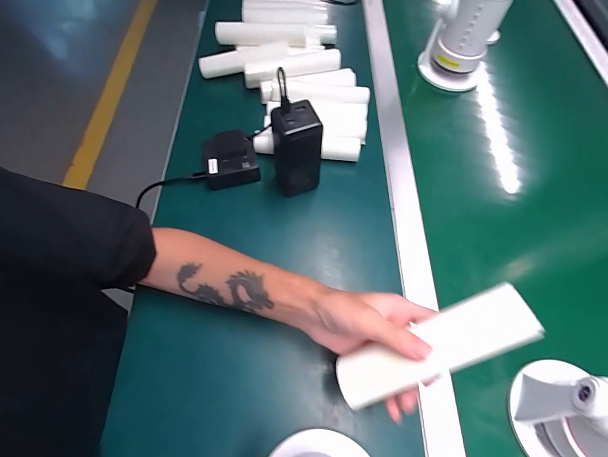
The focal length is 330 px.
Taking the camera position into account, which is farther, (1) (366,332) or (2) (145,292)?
(2) (145,292)

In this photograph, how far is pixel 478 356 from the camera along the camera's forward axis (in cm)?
24.8

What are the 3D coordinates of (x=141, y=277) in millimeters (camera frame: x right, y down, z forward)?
(-186, 56, 373)

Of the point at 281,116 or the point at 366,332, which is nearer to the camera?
the point at 366,332

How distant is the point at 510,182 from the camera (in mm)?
549

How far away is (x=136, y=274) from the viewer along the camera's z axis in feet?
1.210

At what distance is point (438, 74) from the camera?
636 millimetres

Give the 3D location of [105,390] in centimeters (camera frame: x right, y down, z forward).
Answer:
(-20.6, 16.9, 34.0)

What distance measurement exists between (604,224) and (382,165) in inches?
24.07

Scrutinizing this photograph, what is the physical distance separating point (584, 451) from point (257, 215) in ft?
1.497

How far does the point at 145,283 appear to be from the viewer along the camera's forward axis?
38.2 cm

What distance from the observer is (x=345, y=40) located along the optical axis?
700 mm

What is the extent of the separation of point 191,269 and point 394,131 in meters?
0.573

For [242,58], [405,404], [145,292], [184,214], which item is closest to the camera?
[405,404]

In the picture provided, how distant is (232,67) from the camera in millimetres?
598

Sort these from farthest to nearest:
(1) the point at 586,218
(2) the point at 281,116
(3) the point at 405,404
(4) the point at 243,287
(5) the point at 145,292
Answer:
(1) the point at 586,218 → (5) the point at 145,292 → (2) the point at 281,116 → (4) the point at 243,287 → (3) the point at 405,404

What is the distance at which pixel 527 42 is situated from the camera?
57.6 centimetres

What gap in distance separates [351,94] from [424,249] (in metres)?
0.494

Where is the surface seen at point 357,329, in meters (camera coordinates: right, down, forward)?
(0.046, 0.086, 0.280)

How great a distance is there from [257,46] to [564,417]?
0.673 m

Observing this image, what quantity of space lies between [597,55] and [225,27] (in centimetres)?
75.3

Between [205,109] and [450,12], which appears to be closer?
[450,12]

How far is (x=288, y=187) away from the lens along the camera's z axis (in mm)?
492
